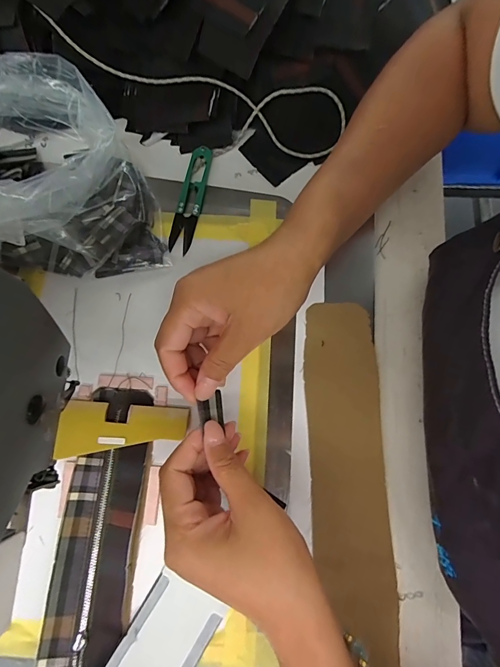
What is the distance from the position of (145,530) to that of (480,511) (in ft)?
0.764

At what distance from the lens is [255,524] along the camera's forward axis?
19.9 centimetres

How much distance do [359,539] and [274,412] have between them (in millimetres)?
114

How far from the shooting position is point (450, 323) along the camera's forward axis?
9.20 inches

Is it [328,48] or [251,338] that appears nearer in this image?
[251,338]

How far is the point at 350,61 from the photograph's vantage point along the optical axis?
0.323 meters

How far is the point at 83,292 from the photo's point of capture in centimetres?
31.6

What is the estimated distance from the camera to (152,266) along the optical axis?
31.7 cm

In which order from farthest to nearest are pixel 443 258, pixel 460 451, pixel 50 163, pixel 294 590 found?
pixel 50 163 → pixel 443 258 → pixel 460 451 → pixel 294 590

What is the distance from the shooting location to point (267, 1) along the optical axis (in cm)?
28.3

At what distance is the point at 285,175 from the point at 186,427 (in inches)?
9.80

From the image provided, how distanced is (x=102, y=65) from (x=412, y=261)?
34.0 cm

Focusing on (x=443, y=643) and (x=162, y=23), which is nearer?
(x=443, y=643)

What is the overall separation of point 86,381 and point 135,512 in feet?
0.371

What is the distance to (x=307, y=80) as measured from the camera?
32.6 cm

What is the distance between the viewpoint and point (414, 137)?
0.881 feet

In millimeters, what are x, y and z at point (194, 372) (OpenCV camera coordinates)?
(-40, 28, 253)

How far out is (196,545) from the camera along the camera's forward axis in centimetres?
19.3

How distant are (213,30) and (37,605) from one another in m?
0.480

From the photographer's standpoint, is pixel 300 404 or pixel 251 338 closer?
pixel 251 338

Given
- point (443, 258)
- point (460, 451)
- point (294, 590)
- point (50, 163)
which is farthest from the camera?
point (50, 163)

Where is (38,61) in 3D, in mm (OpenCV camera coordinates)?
(-180, -232, 302)

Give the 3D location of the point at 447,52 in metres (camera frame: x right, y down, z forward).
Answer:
(0.141, -0.201, 0.253)
